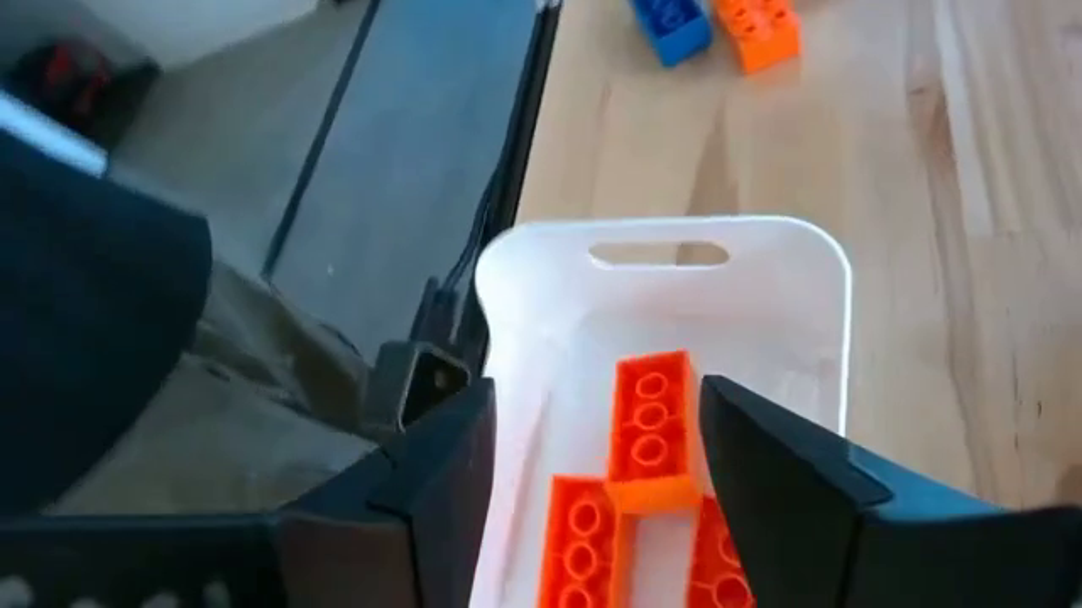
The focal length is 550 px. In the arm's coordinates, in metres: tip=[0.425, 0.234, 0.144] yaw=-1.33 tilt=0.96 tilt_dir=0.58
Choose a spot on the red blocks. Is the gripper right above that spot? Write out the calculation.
Red blocks: at (651, 433)
Where the gripper would land: (727, 511)
Error right in the image ≈ -0.017 m
Error up in the image ≈ 0.024 m
Image right, in the arm's axes = (cos(yaw), sin(yaw)) = (cos(-1.33), sin(-1.33)) = (0.238, -0.971)
Image up, in the arm's axes = (-sin(yaw), cos(yaw)) = (0.971, 0.238)
Move = error right × image right + error up × image up = -0.017 × (0.238, -0.971) + 0.024 × (0.971, 0.238) = (0.019, 0.022) m
New position = tip + move = (0.425, 0.234) + (0.019, 0.022) = (0.444, 0.256) m
Length of the move = √(0.019² + 0.022²) = 0.029 m
Lined up (within 0.02 m)? 0.029 ≥ 0.02, so no
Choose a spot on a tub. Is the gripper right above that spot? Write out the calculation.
Tub: at (808, 289)
Where the gripper would land: (727, 511)
Error right in the image ≈ 0.047 m
Error up in the image ≈ 0.063 m
Image right, in the arm's axes = (cos(yaw), sin(yaw)) = (cos(-1.33), sin(-1.33)) = (0.238, -0.971)
Image up, in the arm's axes = (-sin(yaw), cos(yaw)) = (0.971, 0.238)
Move = error right × image right + error up × image up = 0.047 × (0.238, -0.971) + 0.063 × (0.971, 0.238) = (0.072, -0.031) m
New position = tip + move = (0.425, 0.234) + (0.072, -0.031) = (0.497, 0.203) m
Length of the move = √(0.072² + (-0.031)²) = 0.078 m
Lined up (within 0.02 m)? 0.078 ≥ 0.02, so no
